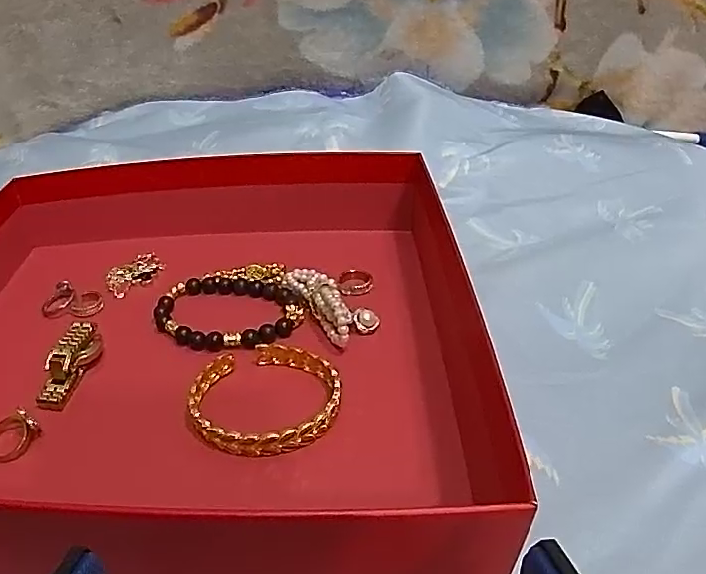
As far as I can tell, the spot at [94, 316] is 28.9 centimeters from the camera.
Looking through the camera, the gold watch at [67, 363] is about 23.7 centimeters away.
The shallow red box at [211, 572] is at a depth of 14.6 centimeters.
The distance from the camera to the spot at [687, 335] is 28.8 centimeters.
